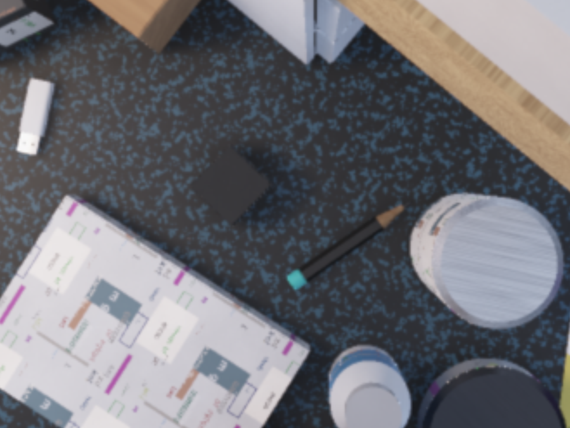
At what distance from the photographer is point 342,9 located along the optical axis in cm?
43.5

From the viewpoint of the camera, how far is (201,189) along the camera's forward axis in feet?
2.010

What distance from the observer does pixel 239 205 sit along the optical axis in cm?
61.2

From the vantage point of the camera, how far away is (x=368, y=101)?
642 mm

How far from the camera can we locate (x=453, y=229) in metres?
0.522
